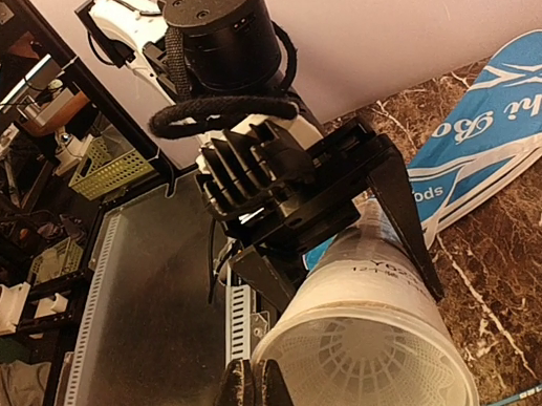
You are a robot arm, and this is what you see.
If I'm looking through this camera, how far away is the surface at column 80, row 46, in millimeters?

~582 mm

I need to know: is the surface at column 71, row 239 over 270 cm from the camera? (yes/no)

no

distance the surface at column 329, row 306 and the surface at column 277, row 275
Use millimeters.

~95 mm

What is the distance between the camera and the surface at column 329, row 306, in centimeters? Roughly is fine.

~9 cm

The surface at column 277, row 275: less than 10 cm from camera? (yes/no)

no

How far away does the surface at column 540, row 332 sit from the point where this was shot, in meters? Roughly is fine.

~0.30 m

